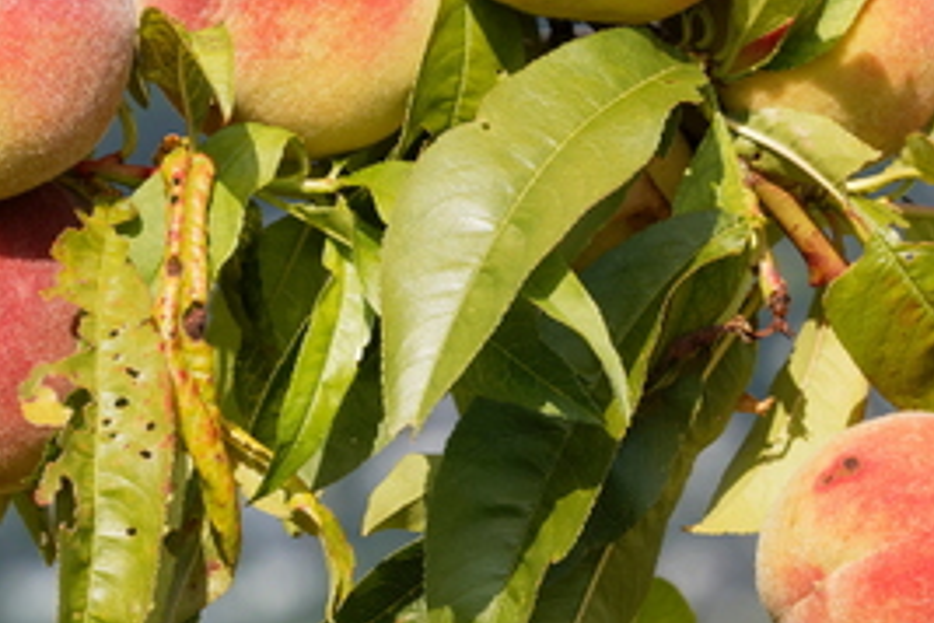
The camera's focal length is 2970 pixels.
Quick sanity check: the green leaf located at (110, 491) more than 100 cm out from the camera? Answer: no
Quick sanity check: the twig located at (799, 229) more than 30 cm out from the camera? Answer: yes
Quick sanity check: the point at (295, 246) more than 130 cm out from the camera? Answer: no
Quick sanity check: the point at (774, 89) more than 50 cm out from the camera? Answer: yes
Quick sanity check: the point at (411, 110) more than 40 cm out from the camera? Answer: yes
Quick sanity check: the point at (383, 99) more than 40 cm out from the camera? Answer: yes
